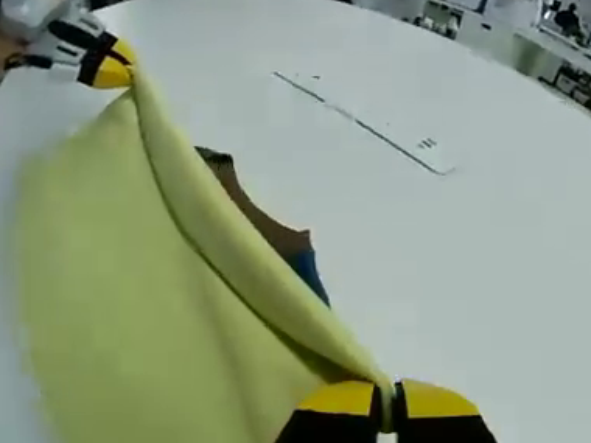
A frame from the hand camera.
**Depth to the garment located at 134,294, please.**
roughly 6.5 inches

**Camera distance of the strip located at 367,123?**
roughly 13.8 inches

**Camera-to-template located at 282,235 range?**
roughly 8.9 inches

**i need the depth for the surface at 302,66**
roughly 18.6 inches

